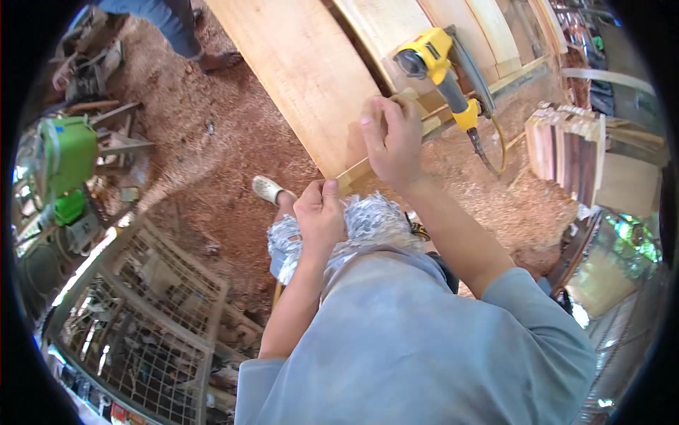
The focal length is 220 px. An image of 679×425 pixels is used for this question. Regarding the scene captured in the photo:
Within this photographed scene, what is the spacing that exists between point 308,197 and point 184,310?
0.98 m

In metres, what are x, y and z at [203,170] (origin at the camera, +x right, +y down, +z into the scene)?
(-0.783, -0.244, 0.996)

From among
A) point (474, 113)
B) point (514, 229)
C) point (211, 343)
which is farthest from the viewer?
point (514, 229)

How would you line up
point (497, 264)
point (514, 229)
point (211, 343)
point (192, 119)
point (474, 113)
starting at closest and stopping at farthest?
1. point (497, 264)
2. point (474, 113)
3. point (211, 343)
4. point (192, 119)
5. point (514, 229)

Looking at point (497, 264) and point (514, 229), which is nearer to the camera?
point (497, 264)

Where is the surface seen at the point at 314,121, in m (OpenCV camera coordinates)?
(-0.047, -0.141, 0.308)

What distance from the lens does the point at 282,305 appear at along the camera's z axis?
0.34 m

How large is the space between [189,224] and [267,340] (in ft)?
3.77

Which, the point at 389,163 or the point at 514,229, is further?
the point at 514,229

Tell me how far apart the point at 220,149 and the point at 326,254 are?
1012 mm

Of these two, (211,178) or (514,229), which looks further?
(514,229)

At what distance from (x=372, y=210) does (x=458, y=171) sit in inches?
42.78

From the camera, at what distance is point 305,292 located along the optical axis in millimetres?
336

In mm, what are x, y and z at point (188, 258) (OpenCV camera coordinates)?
(-919, 258, 1016)

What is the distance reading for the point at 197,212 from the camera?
1093 mm

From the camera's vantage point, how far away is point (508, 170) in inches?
59.29

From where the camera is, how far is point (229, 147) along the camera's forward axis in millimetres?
1014

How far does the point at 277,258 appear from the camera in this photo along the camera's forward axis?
0.63 metres

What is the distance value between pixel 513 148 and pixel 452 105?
1778 mm

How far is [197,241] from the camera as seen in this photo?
1151 millimetres

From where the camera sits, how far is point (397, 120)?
0.29m

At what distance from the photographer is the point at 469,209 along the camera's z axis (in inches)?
63.23

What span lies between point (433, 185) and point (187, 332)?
1.12 metres
